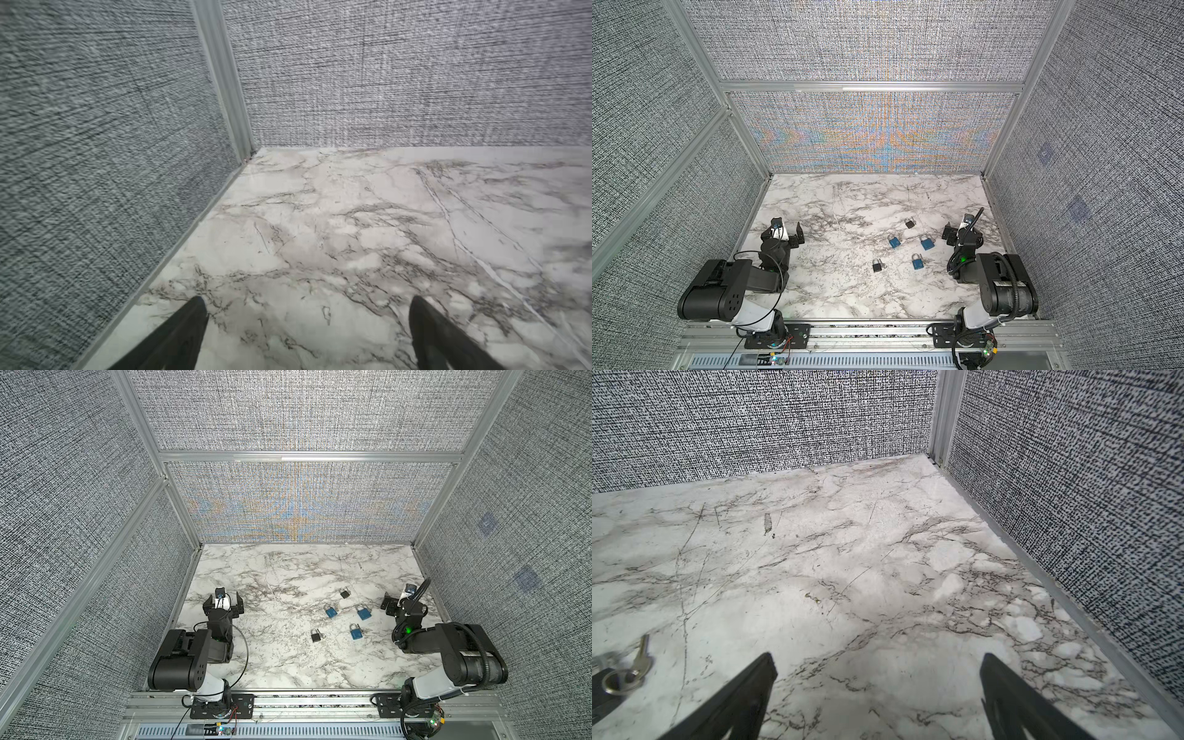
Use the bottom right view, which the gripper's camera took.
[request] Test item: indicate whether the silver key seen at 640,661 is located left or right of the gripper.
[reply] left
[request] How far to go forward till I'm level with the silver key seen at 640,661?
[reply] roughly 50 millimeters
